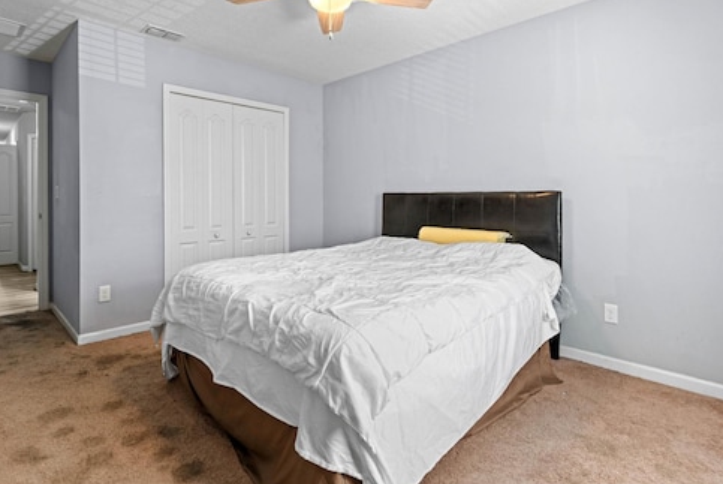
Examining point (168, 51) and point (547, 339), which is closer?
point (547, 339)

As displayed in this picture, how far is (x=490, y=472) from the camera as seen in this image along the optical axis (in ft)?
5.99

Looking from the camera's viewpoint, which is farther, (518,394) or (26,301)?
(26,301)

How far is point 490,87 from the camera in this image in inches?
131

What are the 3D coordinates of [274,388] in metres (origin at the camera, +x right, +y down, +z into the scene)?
(-0.33, 0.54, 1.63)

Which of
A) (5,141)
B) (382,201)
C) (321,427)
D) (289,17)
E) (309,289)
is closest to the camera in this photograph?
(321,427)

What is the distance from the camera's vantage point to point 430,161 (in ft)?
12.5

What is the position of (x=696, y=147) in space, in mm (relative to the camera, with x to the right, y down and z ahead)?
(1937, -553, 2478)

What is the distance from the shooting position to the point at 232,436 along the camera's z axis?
193 centimetres

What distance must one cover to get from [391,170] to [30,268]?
598cm

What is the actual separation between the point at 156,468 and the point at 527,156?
2.96 meters

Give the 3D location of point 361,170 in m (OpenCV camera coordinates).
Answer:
(0.00, -0.77, 4.47)

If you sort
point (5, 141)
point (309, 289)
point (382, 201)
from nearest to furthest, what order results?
point (309, 289) → point (382, 201) → point (5, 141)

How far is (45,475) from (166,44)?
10.6ft

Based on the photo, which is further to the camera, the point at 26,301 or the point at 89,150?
the point at 26,301

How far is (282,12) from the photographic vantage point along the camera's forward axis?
298 cm

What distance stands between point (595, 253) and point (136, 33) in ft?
12.7

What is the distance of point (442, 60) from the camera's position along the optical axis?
3.64 meters

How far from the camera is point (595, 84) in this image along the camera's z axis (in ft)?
9.28

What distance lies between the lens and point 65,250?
12.1 ft

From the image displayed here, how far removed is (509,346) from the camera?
2.08 meters

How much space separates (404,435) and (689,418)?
5.80 feet

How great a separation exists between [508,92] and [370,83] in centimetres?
156
